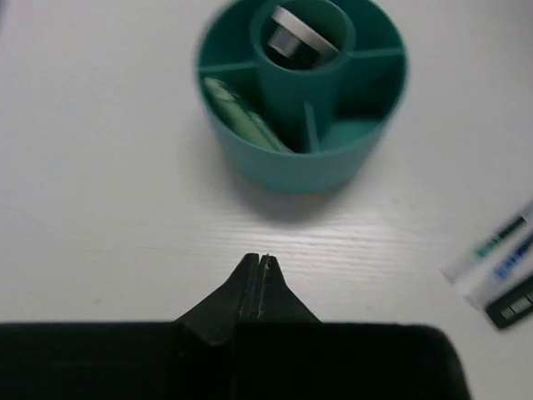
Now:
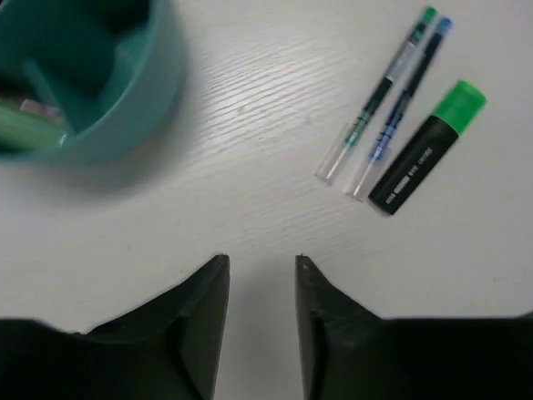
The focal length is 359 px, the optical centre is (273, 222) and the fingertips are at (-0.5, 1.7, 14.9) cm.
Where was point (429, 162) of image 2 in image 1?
out of view
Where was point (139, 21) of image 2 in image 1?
[365, 117]
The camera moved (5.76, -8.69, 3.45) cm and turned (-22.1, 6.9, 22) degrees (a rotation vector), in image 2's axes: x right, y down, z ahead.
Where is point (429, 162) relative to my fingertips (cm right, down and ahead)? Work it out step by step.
In image 1: out of view, so can't triangulate
Estimated depth ≈ 25.0 cm
Right of the camera = (x − centre x) × depth / focal length = (429 − 273) × 25.0 / 359 = 10.9 cm
Down from the camera = (y − centre y) × depth / focal length = (162 − 222) × 25.0 / 359 = -4.2 cm
Offset = (right, down, depth) − fingertips = (10.9, -4.2, 25.0) − (-0.5, 1.7, 14.9) = (11.4, -5.9, 10.1) cm
Between the fingers? no
